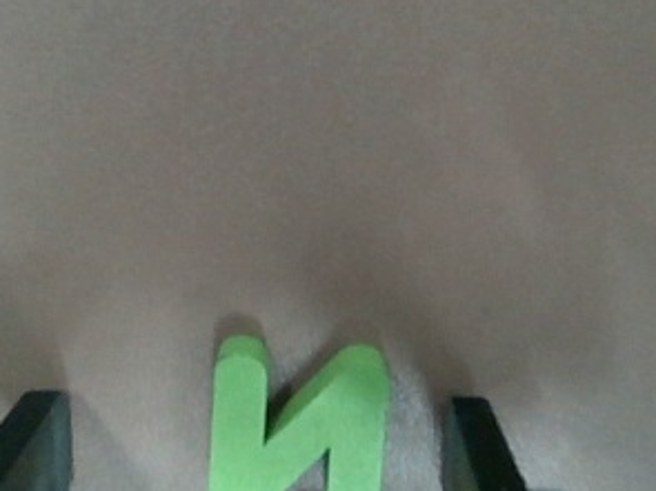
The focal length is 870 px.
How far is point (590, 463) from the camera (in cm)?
15.2
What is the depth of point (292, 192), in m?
0.146
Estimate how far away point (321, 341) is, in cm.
15.0
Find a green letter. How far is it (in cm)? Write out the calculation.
Pixel: (334, 418)
Edges: (212, 430), (383, 442)
Size in pixels = sqrt((383 - 212)^2 + (442 - 430)^2) = 171 px
Real size: about 2.9 cm
Depth = focal length * real size / size in pixels = 870 * 2.9 / 171 = 14.8 cm
